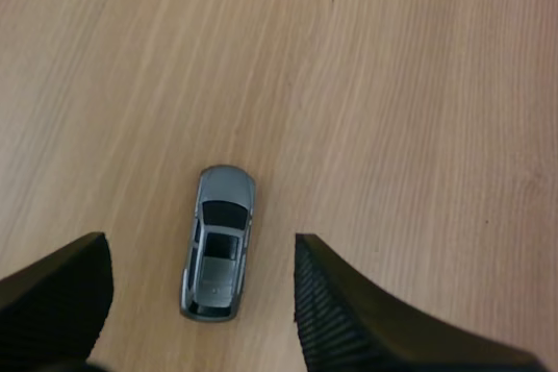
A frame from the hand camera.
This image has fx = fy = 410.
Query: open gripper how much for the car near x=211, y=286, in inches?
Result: 1.0 inches
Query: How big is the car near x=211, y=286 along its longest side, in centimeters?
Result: 6.6 centimeters
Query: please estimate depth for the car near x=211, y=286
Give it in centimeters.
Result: 16.5 centimeters
